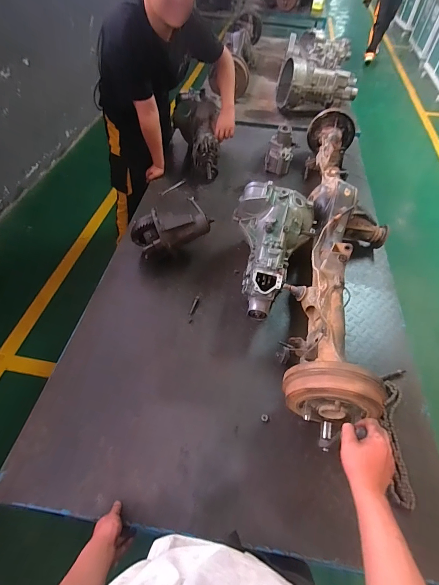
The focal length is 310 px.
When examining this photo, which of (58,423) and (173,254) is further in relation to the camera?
(173,254)

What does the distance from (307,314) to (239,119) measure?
5.615 feet

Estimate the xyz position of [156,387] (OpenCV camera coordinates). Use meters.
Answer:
(-0.183, 0.275, 0.907)

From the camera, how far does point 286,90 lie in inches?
84.26

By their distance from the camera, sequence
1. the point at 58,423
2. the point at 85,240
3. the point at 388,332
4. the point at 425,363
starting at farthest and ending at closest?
the point at 85,240, the point at 425,363, the point at 388,332, the point at 58,423

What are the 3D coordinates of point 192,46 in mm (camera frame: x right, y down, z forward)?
(-118, -1084, 1386)

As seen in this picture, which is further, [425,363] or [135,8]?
[425,363]

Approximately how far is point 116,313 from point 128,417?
13.66 inches

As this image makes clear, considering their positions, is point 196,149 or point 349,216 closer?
point 349,216

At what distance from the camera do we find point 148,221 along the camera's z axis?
3.833ft

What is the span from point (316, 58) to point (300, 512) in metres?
2.621

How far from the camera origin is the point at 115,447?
79.7 centimetres

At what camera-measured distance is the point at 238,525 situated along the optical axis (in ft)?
2.269

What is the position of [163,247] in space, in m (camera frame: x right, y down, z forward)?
(-0.203, -0.162, 1.135)

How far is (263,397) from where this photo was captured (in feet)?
2.972

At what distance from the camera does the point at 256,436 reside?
32.72 inches

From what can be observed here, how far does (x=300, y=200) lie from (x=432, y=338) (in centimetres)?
144.7

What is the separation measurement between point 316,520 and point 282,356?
400 mm

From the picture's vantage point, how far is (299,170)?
1701mm

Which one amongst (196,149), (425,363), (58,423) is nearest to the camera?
(58,423)

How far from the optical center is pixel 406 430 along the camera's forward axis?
869mm

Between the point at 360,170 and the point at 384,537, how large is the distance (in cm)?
165.0

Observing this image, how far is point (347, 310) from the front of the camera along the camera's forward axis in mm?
1117
